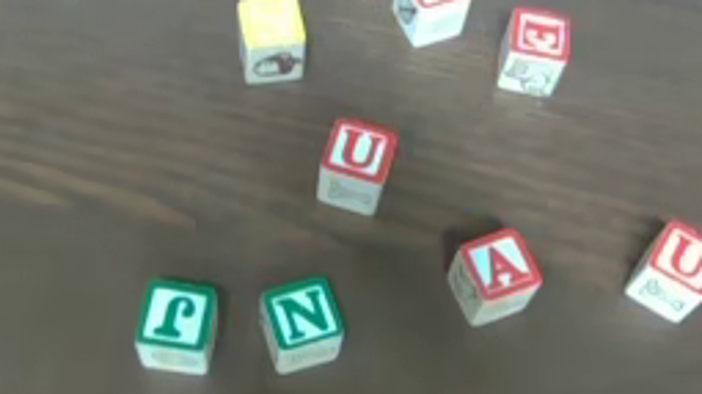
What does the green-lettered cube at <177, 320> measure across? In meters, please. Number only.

0.031

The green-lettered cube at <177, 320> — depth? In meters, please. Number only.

0.377

